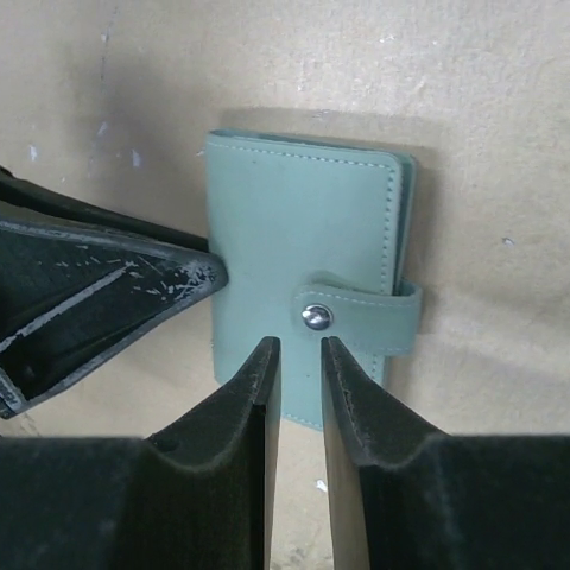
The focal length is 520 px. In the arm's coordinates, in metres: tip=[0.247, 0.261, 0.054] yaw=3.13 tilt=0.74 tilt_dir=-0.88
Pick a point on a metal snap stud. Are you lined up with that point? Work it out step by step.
Metal snap stud: at (318, 317)
Where the gripper would land if lowered vertically: (337, 318)
Error right in the picture: about -0.006 m
Error up in the picture: about 0.000 m
Picture right, in the arm's axes = (cos(yaw), sin(yaw)) = (cos(3.13), sin(3.13)) = (-1.000, 0.012)
Picture up, in the arm's axes = (-sin(yaw), cos(yaw)) = (-0.012, -1.000)
Move = error right * picture right + error up * picture up = -0.006 * (-1.000, 0.012) + 0.000 * (-0.012, -1.000) = (0.006, 0.000) m
Goal = tip + move = (0.247, 0.261) + (0.006, 0.000) = (0.253, 0.261) m
Length of the move = sqrt(0.006^2 + 0.000^2) = 0.006 m
Lined up (within 0.02 m)? 0.006 < 0.02, so yes
